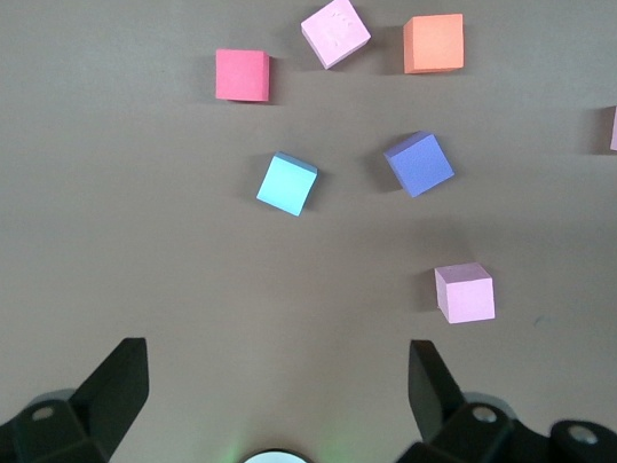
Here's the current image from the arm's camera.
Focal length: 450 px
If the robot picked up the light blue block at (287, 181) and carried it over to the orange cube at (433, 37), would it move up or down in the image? up
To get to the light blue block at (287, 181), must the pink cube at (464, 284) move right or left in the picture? left
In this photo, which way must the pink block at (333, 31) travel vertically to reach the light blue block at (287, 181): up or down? down
